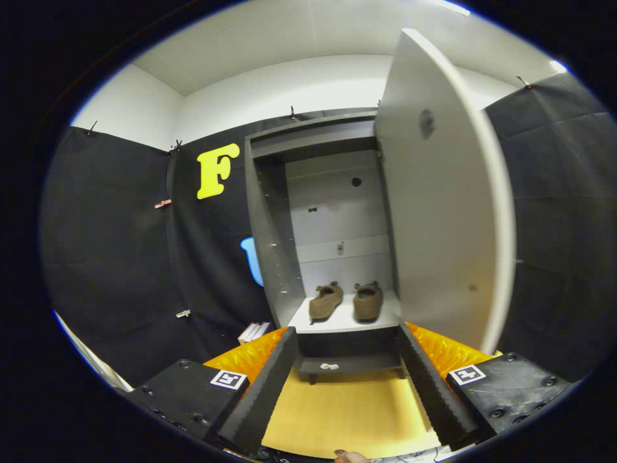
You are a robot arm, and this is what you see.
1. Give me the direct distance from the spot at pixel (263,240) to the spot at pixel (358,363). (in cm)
Roughly 52.2 centimeters
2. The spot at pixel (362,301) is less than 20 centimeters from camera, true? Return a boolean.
False
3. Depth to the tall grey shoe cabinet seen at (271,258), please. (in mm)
Roughly 583 millimeters
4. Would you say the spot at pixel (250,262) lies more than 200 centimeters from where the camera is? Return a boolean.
False
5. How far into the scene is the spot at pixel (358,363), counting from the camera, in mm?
Roughly 530 millimeters
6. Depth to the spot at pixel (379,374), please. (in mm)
Roughly 555 millimeters
